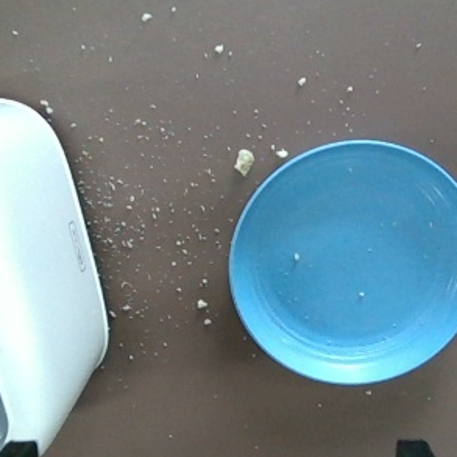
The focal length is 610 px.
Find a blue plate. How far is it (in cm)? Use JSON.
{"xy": [357, 256], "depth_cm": 48.5}
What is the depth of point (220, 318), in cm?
50.0
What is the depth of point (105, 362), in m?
0.51
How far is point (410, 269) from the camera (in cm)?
48.8
